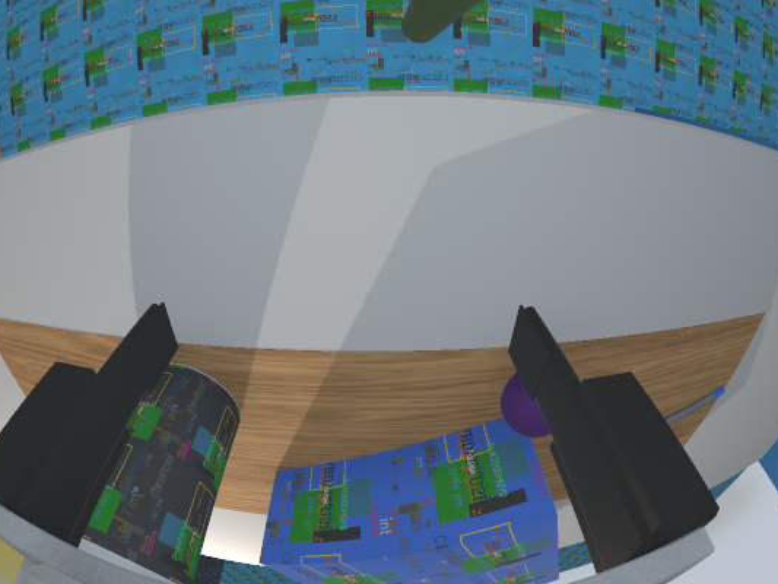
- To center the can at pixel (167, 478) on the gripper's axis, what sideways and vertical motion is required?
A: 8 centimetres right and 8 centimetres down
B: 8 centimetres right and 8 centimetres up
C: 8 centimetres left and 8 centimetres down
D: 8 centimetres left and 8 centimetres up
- C
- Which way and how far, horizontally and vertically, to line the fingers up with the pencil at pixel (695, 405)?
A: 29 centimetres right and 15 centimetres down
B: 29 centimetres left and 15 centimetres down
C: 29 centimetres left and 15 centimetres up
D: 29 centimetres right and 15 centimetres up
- A
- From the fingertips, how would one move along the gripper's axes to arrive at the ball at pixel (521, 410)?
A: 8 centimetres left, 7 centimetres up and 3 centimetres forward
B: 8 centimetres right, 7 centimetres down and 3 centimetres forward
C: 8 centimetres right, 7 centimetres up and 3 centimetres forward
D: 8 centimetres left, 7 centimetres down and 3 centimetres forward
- B
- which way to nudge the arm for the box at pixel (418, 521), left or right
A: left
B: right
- B
